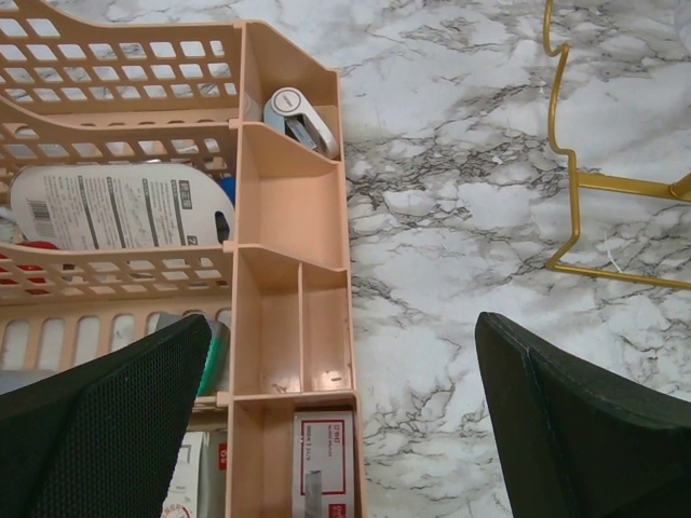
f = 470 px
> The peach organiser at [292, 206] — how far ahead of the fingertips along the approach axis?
16.2 cm.
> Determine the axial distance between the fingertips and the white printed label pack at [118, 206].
14.3 cm.
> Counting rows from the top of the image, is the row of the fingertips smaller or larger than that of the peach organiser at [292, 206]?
Larger.
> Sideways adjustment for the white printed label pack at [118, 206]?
15.1 cm to the left.
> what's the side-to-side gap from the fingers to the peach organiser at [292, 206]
4.2 cm to the left.
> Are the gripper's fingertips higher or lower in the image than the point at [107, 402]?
Higher.
